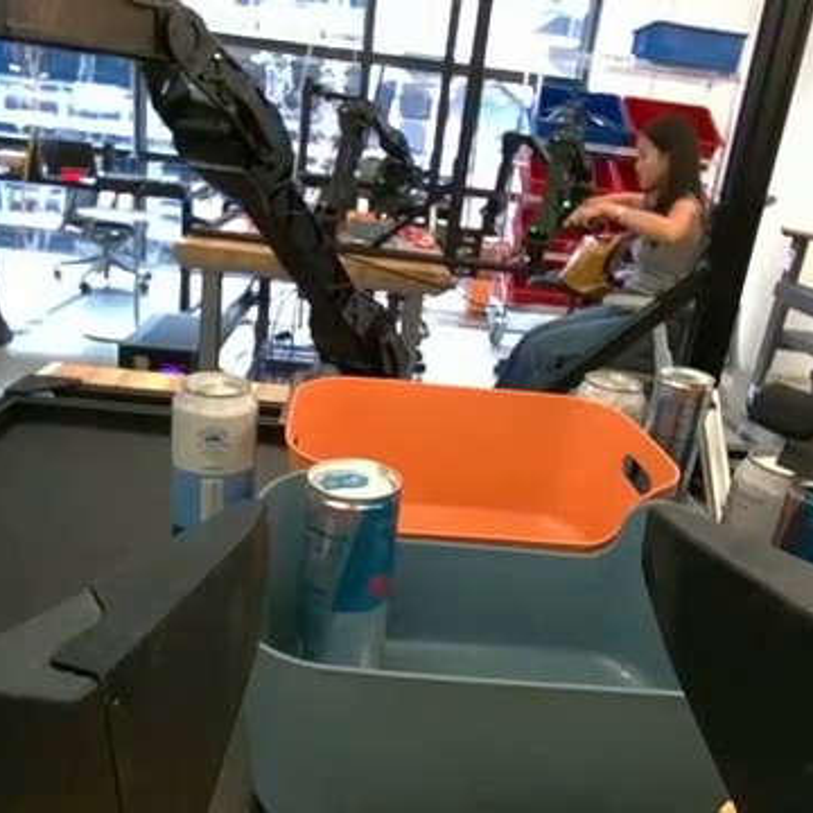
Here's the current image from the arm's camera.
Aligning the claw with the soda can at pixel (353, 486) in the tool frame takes 3.3 cm to the left and 11.7 cm down.
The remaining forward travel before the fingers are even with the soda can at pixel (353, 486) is 26.4 cm.
